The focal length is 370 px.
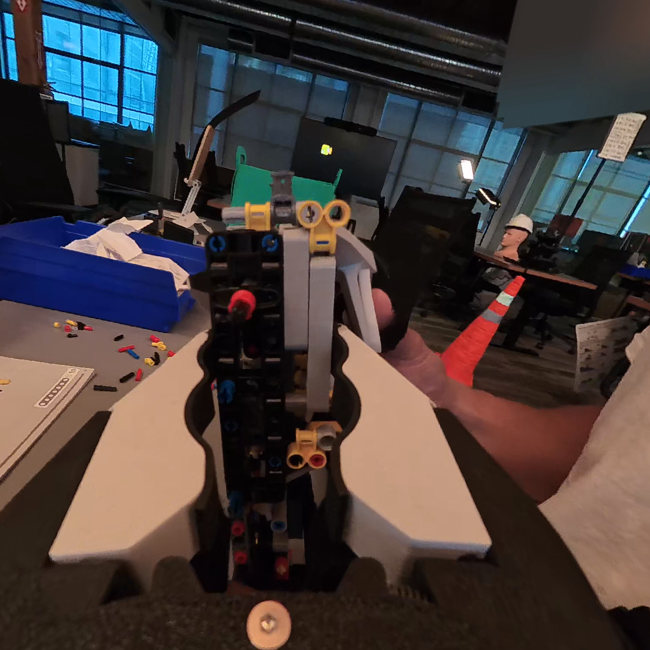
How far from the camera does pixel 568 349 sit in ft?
13.627

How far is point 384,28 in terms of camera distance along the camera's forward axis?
5087mm

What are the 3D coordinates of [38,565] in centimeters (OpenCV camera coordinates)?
(-4.6, 3.9, 5.0)

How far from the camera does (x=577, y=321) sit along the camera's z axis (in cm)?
523.3

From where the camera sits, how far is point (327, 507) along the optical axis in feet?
0.267

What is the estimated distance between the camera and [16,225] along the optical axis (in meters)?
0.557

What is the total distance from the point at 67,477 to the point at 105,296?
1.809ft

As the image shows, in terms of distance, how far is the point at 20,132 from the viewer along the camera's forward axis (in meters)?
1.227

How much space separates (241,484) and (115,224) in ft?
2.285

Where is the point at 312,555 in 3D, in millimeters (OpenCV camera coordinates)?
(-5, 92, 139)

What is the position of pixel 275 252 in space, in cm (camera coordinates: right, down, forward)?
(-1.6, -2.1, 11.6)

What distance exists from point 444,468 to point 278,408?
6.0 centimetres

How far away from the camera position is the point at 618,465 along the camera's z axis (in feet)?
0.845

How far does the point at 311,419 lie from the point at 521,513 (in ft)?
0.242

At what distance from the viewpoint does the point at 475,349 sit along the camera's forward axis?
7.958ft

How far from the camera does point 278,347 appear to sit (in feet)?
0.393

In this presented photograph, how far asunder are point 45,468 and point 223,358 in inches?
2.37
